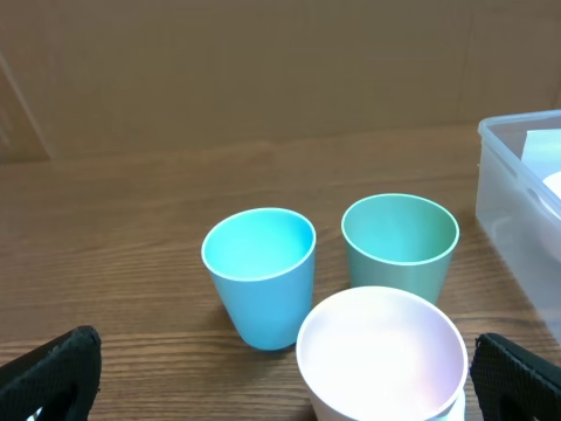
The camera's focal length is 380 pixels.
how about the pink cup seen at x=383, y=353, is it farther than 11 centimetres from the camera
yes
Depth check: is pixel x=539, y=101 in front of the green cup seen at x=399, y=243 from the camera's point of view?
no
For my depth test, please say which of pixel x=478, y=378 and pixel x=26, y=280 is the farther object.
pixel x=26, y=280
Which one is more in the foreground, pixel x=228, y=399 or pixel x=314, y=103?
pixel x=228, y=399
From the camera, how far is pixel x=291, y=105? Roughly is fine. Spell it out.
fifty-seven centimetres
distance camera pixel x=436, y=154
Roughly is fine. Spell it out.
fifty centimetres
How far from the green cup seen at x=399, y=243 is the pink cup seen at x=383, y=353? Roughly is fine. Spell it out.
ten centimetres
